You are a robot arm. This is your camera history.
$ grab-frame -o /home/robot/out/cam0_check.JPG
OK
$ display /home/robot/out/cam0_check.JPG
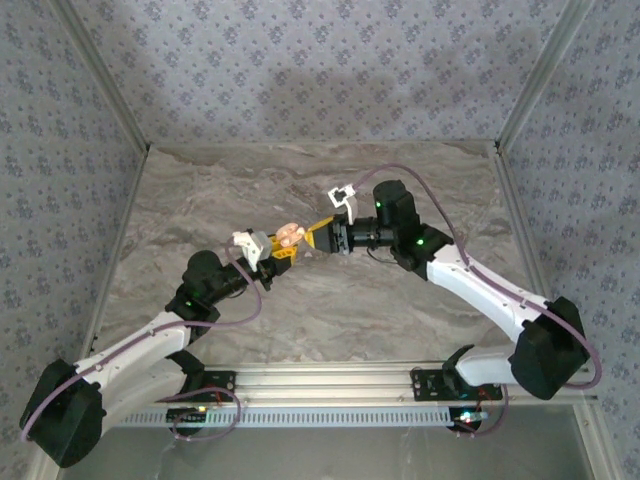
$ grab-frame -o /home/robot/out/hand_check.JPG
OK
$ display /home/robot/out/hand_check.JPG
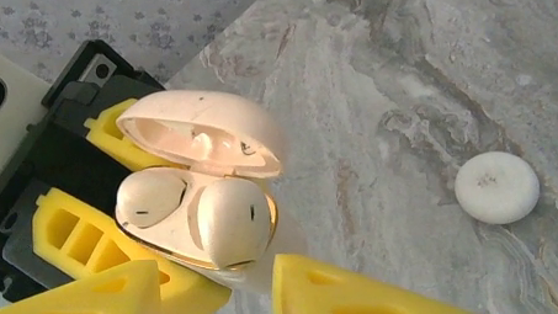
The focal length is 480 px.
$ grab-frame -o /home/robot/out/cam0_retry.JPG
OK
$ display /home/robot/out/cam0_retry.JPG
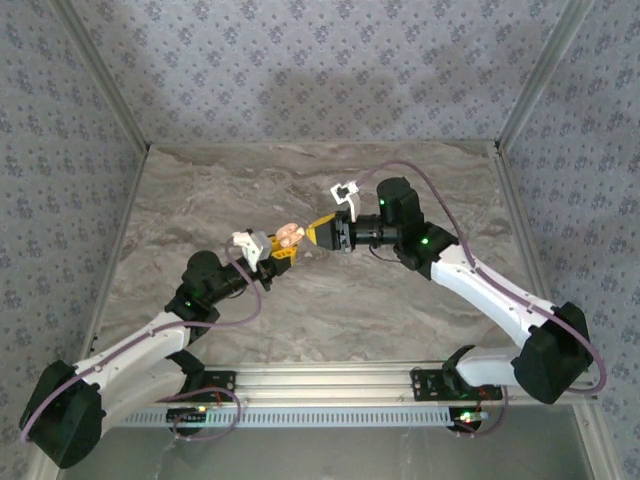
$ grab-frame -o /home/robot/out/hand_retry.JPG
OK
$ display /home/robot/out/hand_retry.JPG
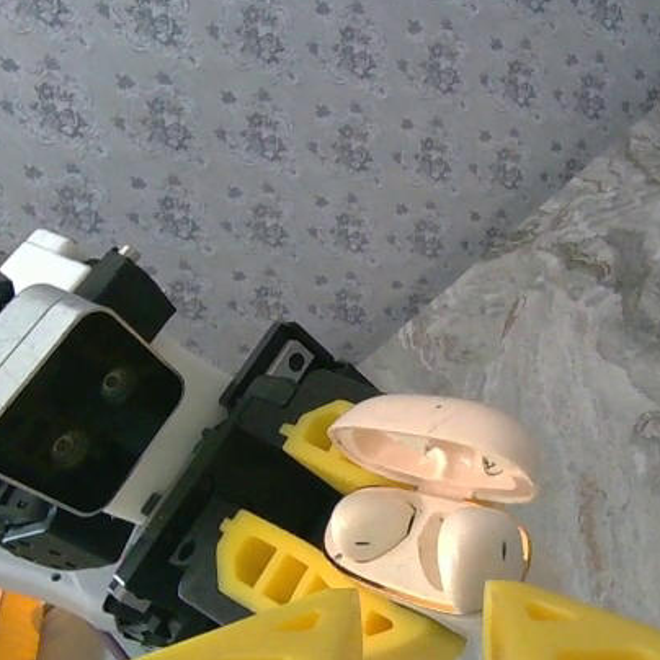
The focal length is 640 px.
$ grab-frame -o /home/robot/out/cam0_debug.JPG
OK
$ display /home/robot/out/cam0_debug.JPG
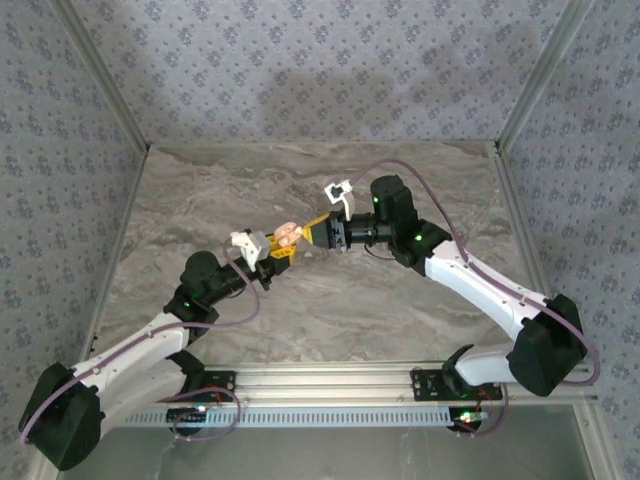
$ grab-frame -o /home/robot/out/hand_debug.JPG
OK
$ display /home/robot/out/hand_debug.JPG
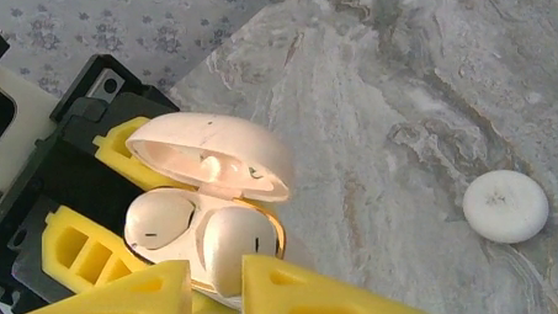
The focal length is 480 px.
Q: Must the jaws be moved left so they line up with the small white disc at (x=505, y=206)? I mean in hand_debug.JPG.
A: No.
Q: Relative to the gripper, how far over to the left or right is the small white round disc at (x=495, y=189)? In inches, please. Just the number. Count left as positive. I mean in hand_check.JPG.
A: -7.3
